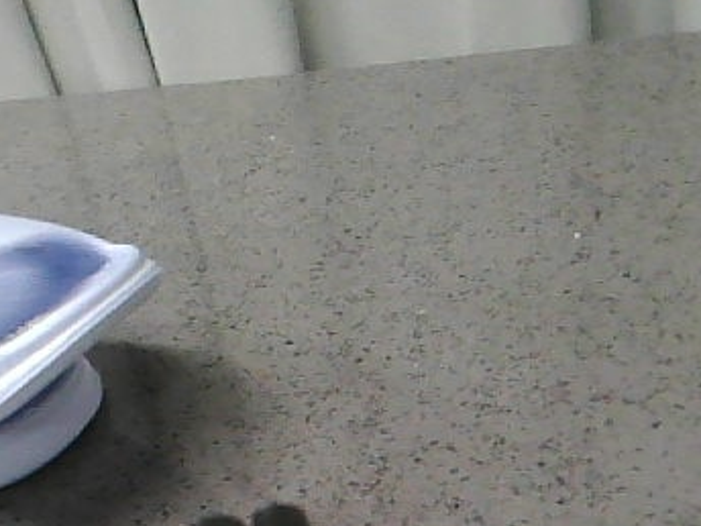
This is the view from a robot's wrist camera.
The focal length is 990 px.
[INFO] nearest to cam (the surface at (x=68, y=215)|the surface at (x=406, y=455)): the surface at (x=406, y=455)
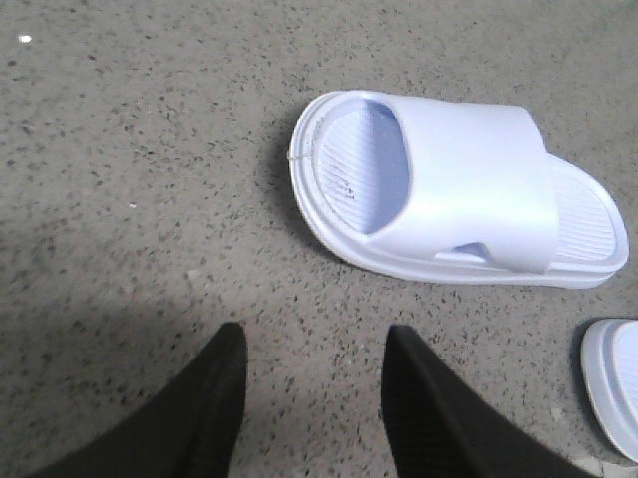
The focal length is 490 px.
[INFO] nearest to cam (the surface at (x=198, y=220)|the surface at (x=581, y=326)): the surface at (x=198, y=220)
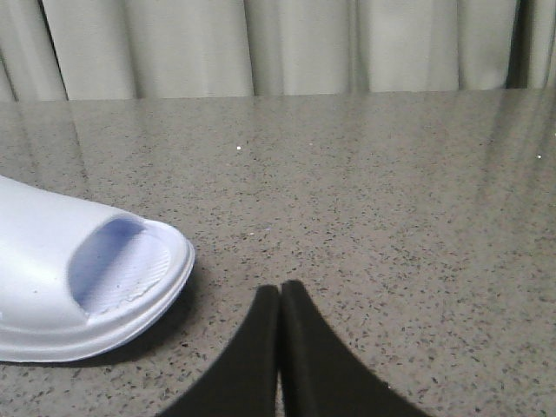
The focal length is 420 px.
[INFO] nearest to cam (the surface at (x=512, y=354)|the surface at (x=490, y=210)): the surface at (x=512, y=354)
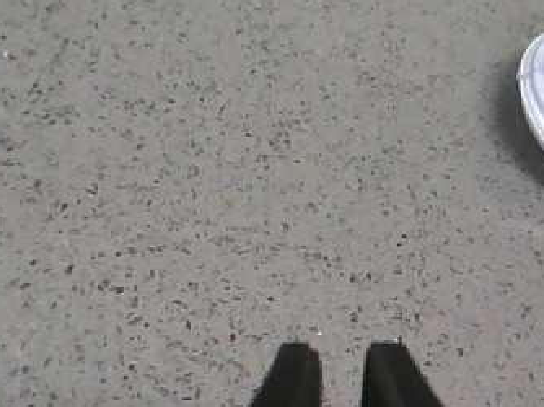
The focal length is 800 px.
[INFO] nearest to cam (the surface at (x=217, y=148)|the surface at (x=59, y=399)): the surface at (x=59, y=399)
